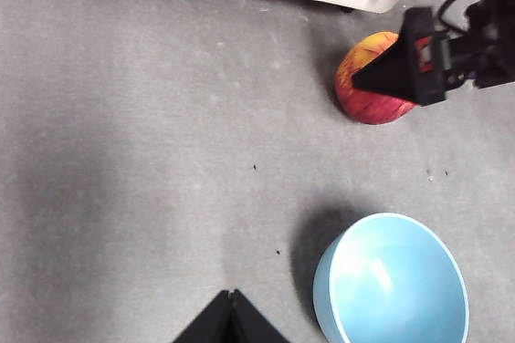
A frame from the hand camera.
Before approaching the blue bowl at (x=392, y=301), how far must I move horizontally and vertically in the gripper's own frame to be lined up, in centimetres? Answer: 13.3 to the right; 11.3 down
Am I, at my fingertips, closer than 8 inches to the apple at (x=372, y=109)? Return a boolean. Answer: false
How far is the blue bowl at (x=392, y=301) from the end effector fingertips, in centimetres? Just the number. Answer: 26.1
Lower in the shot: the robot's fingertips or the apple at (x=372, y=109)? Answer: the robot's fingertips
